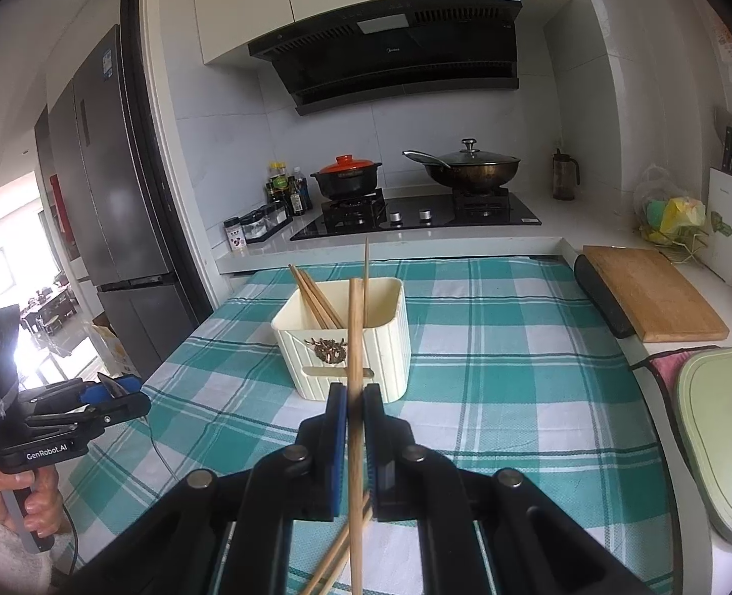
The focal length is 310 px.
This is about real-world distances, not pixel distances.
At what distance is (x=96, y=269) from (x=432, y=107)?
173.3cm

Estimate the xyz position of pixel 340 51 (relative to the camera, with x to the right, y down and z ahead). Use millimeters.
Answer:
(-79, -882, 849)

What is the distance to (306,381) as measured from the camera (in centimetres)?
40.7

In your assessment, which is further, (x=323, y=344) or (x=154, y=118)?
(x=154, y=118)

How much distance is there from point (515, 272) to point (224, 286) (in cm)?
88.6

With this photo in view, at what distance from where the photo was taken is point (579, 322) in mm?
456

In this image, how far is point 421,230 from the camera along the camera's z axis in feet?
2.70

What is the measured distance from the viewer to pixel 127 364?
1.58 meters

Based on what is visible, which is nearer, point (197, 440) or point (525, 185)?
point (197, 440)

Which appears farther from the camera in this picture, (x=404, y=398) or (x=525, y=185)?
(x=525, y=185)

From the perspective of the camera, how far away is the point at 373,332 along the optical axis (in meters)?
0.34

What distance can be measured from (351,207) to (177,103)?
701mm

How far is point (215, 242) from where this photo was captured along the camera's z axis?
0.95 meters

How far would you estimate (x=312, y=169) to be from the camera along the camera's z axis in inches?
51.48

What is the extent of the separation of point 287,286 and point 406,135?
81.6 centimetres

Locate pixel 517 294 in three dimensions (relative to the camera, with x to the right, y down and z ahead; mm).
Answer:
(304, -7, 569)

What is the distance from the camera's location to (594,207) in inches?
31.47
